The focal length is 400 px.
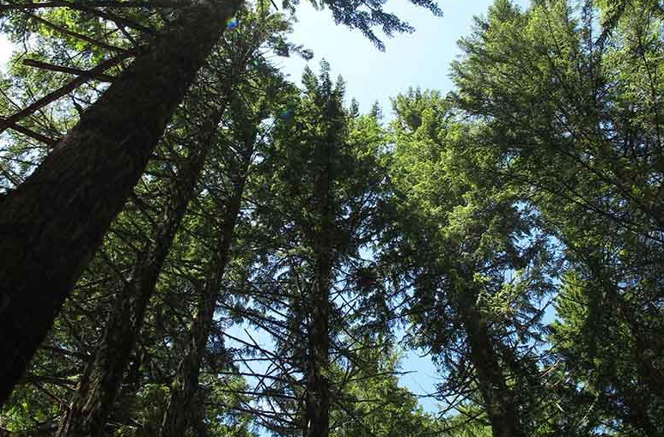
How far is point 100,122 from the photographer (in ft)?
8.19

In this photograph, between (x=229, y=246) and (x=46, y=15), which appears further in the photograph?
(x=229, y=246)

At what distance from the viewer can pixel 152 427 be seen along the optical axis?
5.04 meters

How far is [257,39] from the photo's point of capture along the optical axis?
9.65 m

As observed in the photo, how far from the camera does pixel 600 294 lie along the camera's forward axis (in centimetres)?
756

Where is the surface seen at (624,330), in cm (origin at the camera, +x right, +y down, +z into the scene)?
(565, 217, 766)

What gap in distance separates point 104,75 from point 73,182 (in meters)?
1.23

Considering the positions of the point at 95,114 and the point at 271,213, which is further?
the point at 271,213

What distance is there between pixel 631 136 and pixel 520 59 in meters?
2.77

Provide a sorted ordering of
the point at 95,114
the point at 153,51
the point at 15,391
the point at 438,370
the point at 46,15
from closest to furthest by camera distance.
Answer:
1. the point at 95,114
2. the point at 153,51
3. the point at 15,391
4. the point at 46,15
5. the point at 438,370

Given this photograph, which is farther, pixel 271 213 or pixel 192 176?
pixel 271 213

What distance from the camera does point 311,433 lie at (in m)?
6.13

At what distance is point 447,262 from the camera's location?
28.2 ft

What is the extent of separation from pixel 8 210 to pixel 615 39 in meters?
10.2

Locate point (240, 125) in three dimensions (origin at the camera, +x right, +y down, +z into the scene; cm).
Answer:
(-204, -207, 892)

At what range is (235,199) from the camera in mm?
8129

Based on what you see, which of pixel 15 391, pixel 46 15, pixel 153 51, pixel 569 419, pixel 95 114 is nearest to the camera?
pixel 95 114

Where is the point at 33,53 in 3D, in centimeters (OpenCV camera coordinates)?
(-449, -249, 607)

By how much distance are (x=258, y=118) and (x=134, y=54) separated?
20.7 feet

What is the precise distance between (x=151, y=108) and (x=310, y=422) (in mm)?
5344

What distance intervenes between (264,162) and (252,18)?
147 inches

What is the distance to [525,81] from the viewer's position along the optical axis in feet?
28.6

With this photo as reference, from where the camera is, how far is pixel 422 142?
12797 mm
